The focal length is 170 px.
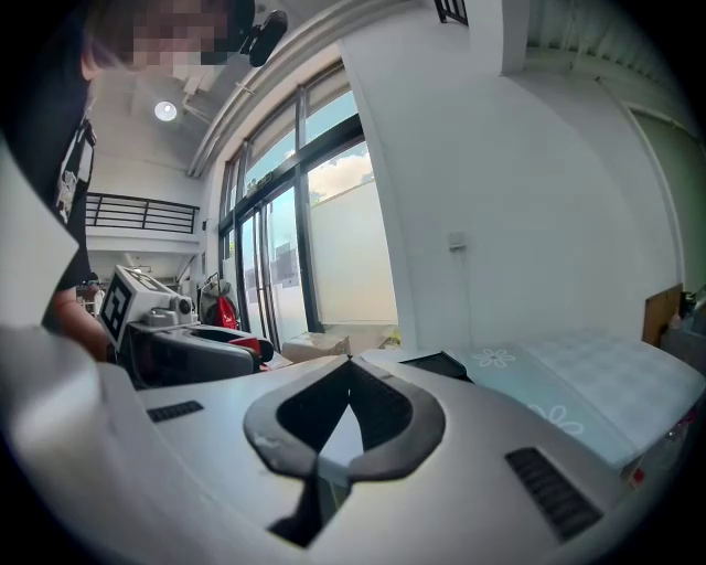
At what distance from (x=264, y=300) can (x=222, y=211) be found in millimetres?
2527

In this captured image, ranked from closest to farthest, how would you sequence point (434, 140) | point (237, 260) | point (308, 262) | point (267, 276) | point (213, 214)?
point (434, 140)
point (308, 262)
point (267, 276)
point (237, 260)
point (213, 214)

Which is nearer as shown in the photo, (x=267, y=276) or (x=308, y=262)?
(x=308, y=262)

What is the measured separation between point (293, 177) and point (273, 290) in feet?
4.66

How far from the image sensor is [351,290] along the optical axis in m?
1.46

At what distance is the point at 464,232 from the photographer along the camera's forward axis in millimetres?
725

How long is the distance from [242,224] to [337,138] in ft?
6.73

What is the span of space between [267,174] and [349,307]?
2066 mm

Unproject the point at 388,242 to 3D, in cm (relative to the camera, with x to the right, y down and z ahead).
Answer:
(20.0, -21.2, 91.3)

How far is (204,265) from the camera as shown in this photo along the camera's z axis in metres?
2.69

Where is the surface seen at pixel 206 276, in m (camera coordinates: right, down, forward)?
(-2.839, -0.066, 2.622)

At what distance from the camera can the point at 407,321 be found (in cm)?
87.4

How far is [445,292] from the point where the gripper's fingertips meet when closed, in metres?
0.83

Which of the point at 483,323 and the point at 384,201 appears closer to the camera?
the point at 483,323

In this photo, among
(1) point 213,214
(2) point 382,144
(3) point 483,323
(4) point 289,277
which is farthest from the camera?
(1) point 213,214

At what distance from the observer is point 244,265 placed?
234.4cm

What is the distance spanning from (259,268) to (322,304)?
1100mm

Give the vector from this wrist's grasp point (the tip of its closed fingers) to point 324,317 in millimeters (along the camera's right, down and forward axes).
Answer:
(-277, 321, 1519)

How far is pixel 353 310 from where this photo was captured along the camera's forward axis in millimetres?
1460

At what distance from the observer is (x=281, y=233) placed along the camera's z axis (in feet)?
6.20

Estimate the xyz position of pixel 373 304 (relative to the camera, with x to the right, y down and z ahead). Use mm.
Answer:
(166, 200, 1361)

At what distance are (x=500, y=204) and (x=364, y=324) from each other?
4.147ft

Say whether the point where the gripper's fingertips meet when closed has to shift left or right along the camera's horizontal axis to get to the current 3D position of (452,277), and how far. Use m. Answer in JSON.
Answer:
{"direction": "right", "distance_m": 0.508}

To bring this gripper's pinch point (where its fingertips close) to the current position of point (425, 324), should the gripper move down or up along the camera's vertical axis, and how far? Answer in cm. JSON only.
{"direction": "down", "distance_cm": 19.1}

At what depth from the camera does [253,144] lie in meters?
2.57

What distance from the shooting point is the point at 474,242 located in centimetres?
70.3

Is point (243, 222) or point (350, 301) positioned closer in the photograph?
point (350, 301)
